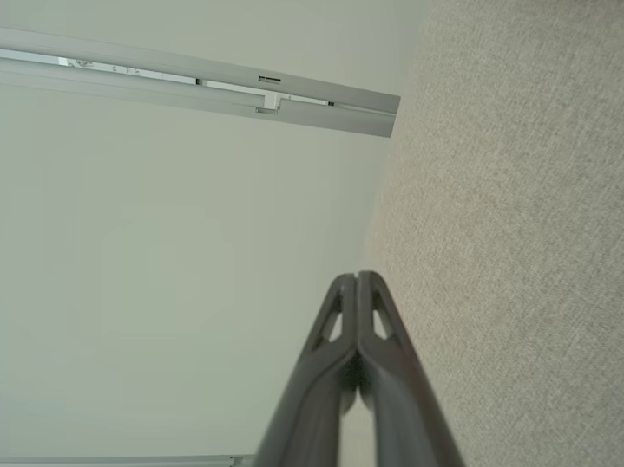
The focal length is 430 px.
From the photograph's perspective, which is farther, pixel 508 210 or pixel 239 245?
pixel 239 245

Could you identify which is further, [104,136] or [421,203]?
[104,136]

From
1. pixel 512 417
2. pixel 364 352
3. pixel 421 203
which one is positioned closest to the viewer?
pixel 364 352

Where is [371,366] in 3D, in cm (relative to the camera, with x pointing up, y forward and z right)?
(-2.3, 7.4, 1.0)

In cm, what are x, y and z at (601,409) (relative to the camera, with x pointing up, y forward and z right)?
(-6.6, 14.9, 10.7)

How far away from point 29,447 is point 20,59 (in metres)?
0.92

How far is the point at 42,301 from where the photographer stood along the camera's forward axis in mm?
855

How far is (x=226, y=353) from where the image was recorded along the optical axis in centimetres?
98.5

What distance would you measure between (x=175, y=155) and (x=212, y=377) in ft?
1.78

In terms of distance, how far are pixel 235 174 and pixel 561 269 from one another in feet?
2.17

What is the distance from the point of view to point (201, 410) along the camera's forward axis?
1.07 m

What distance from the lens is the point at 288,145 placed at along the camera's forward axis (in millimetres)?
761

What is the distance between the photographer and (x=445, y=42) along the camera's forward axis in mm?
323

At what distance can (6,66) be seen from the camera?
634 millimetres

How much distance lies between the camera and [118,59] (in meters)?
0.66

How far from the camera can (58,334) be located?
2.943 feet

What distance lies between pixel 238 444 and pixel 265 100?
912 millimetres

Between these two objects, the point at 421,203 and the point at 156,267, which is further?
the point at 156,267

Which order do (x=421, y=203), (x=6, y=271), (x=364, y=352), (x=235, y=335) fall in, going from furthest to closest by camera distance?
1. (x=235, y=335)
2. (x=6, y=271)
3. (x=421, y=203)
4. (x=364, y=352)

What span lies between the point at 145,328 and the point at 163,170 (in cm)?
36.1

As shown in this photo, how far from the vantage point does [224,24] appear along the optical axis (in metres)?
0.66

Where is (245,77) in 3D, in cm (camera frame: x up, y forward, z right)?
(24.7, 69.9, -10.5)

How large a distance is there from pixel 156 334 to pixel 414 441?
3.128 ft
